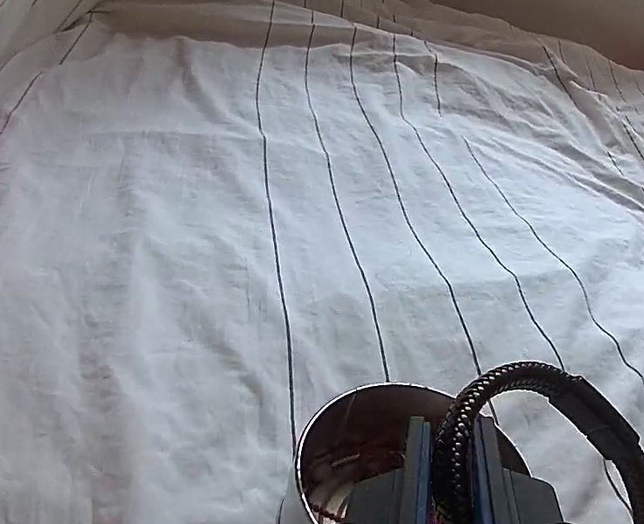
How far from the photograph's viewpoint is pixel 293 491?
18.2 centimetres

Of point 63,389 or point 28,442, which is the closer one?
point 28,442

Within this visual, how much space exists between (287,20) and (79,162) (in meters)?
0.377

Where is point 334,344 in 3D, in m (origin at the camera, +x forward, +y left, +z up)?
(0.287, -0.006, -0.044)

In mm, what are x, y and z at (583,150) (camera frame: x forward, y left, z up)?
(611, -322, 146)

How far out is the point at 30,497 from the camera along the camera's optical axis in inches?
6.81

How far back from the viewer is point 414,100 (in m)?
0.602

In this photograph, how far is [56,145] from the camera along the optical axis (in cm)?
39.6

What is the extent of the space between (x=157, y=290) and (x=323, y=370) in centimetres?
9.9

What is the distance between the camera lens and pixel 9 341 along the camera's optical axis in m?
0.229

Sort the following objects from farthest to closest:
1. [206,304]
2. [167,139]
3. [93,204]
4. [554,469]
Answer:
[167,139], [93,204], [206,304], [554,469]

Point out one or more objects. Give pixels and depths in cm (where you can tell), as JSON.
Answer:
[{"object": "black braided bracelet", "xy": [586, 421]}, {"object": "round metal tin", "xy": [329, 456], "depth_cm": 20.5}]

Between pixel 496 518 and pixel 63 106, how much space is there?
49.7cm

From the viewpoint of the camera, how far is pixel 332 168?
448mm

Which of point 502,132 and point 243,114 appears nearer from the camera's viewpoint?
point 243,114

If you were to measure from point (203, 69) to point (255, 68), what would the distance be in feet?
0.200

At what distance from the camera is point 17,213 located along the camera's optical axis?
0.309m

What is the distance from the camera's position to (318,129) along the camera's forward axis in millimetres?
495
